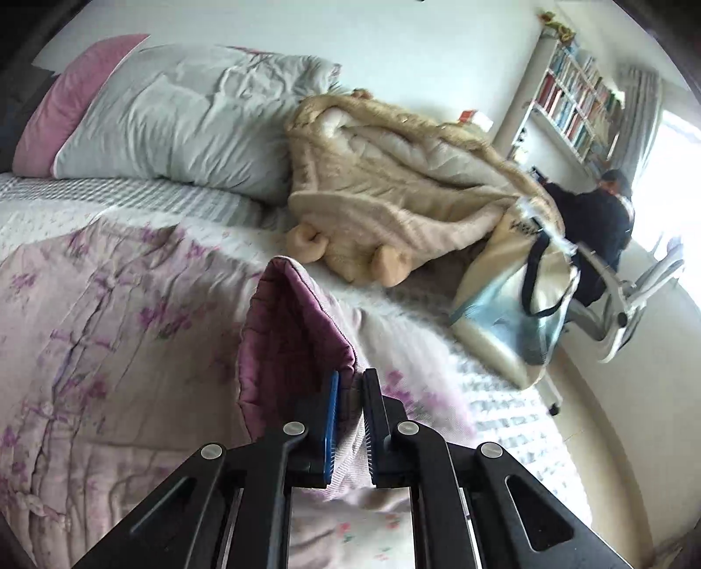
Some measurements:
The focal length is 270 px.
How far back from the spot at pixel (506, 309) is the spot at pixel (199, 205) along the optical axis?
[1] 0.07 m [2] 0.14 m [3] 0.29 m [4] 0.03 m
1
depth check: the spot at pixel (198, 107) vs the spot at pixel (415, 455), which is farther
[1] the spot at pixel (415, 455) [2] the spot at pixel (198, 107)
2
Out of the spot at pixel (451, 161) and the spot at pixel (433, 523), which one is the farther away?
[1] the spot at pixel (451, 161) [2] the spot at pixel (433, 523)
1
Tell me the distance between the camera and the spot at pixel (458, 143).
[1] 0.55 m [2] 0.36 m
1
Let me check the distance from the spot at pixel (451, 161) to the spot at pixel (433, 523).
[1] 0.72 m [2] 1.41 m
1
How long would a straight line from the spot at pixel (415, 455) to the spot at pixel (199, 205) be?
[1] 0.23 m [2] 0.38 m [3] 0.64 m [4] 1.06 m
3
